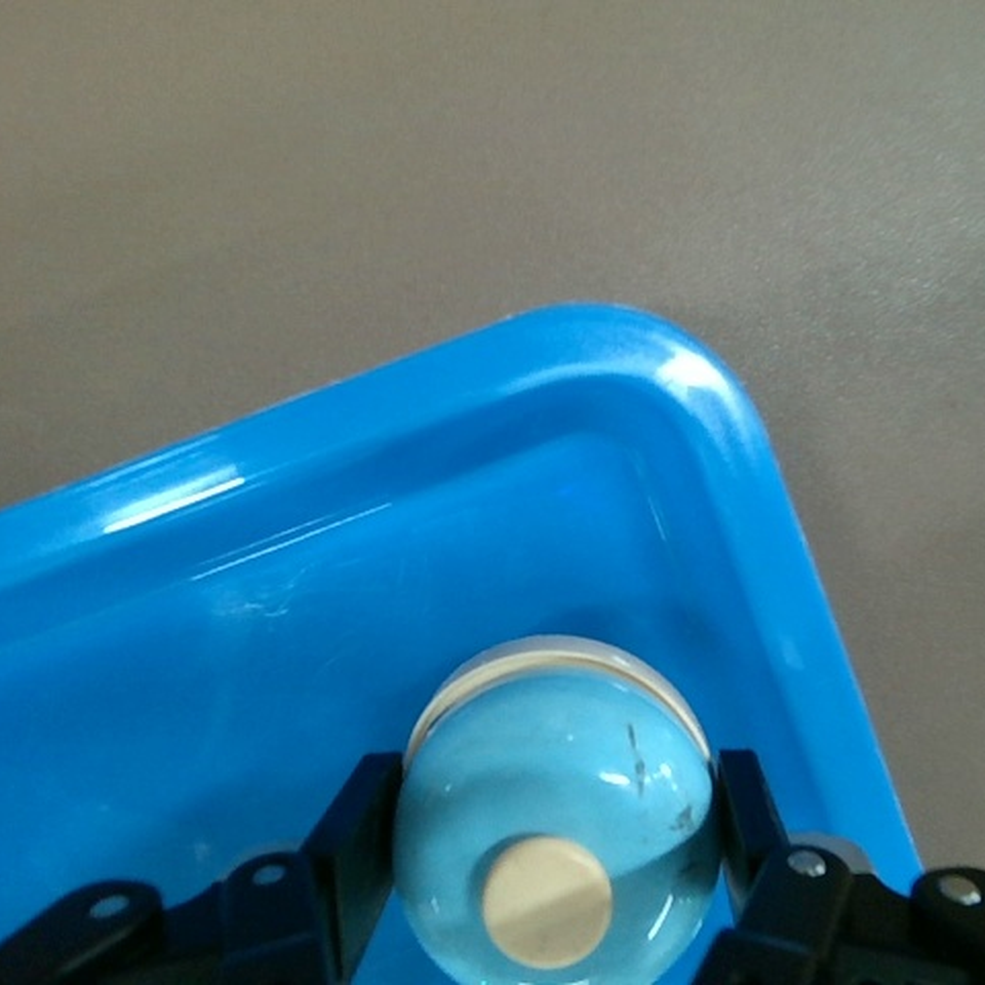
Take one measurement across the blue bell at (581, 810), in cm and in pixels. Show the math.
Real span ≈ 5.4 cm
Edge pixels: (397, 810), (717, 810)
Span in pixels = 717 - 397 = 320 px
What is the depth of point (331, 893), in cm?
11.7
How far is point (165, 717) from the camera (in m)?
0.18
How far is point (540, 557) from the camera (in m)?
0.18
